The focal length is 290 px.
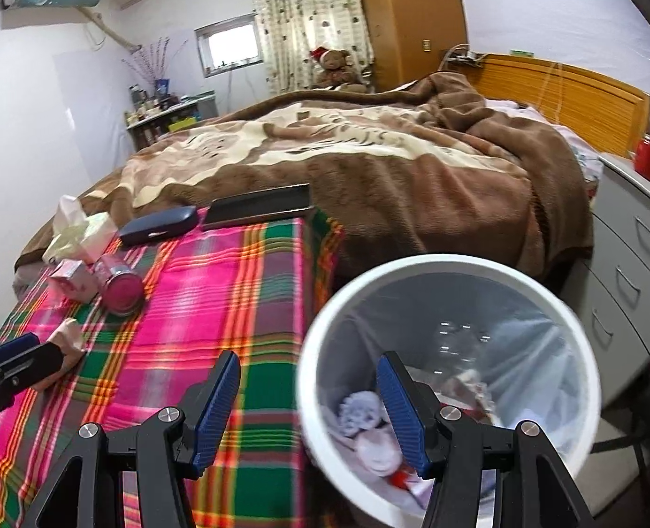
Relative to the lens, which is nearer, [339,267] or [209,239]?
[209,239]

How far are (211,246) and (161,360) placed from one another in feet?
0.55

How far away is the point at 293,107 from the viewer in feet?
4.29

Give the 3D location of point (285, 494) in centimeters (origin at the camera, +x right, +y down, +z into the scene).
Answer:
(-2.1, 13.1, 12.5)

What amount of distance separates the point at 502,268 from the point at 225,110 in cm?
267.0

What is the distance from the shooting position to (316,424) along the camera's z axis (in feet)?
0.50

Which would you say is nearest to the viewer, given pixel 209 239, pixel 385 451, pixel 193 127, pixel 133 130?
pixel 385 451

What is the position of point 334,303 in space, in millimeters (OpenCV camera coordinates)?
(8, 32, 231)

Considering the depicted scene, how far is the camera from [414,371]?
296mm

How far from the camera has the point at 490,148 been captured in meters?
0.65

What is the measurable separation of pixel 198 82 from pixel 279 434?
2.83 meters

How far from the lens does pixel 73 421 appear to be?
0.507ft

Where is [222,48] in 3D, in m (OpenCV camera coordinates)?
(-0.868, -1.986, 1.960)

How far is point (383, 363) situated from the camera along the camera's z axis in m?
0.11

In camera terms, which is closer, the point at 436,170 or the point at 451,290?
the point at 451,290

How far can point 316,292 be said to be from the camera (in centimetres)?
30.6

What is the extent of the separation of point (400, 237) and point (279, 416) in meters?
0.44

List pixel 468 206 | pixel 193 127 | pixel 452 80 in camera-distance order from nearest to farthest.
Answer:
pixel 468 206 → pixel 452 80 → pixel 193 127

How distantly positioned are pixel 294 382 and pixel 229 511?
100 mm

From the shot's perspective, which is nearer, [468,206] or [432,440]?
[432,440]

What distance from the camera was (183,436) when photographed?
0.06m

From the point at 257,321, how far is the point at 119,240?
35.3 centimetres

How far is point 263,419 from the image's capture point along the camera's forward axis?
165mm
